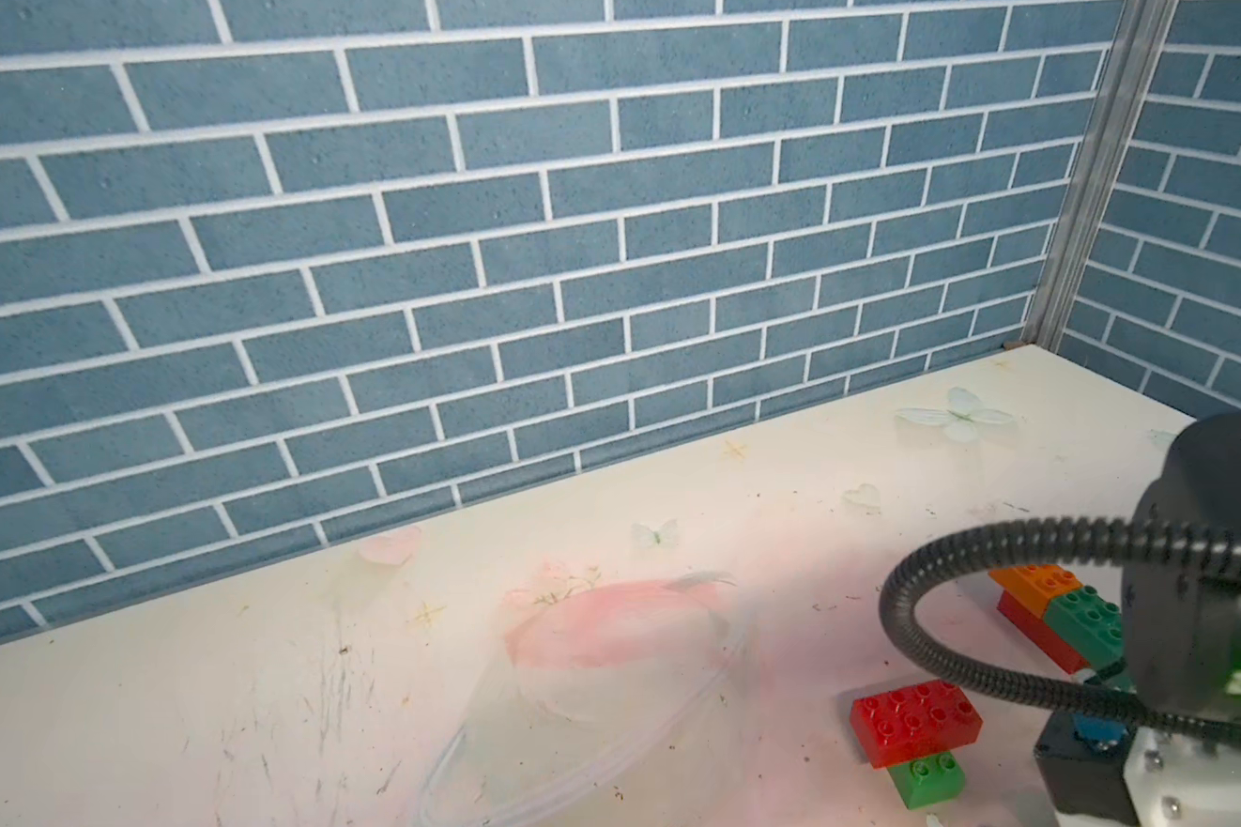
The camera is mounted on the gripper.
Input: The long red studded plastic brick located at x=920, y=719, length end to end? A rough figure will do.
Output: 70mm
Input: Need depth of the small green lego brick located at x=926, y=777 from the camera. A rough figure will do.
Output: 348mm
Input: How far into the scene is the light blue brick located at x=131, y=179, counting from the camera? A rough figure will do.
Output: 395mm
Input: what is distance between the small green lego brick located at x=926, y=777 and the long red studded plastic brick located at x=920, y=719
A rough figure will do.
Output: 28mm
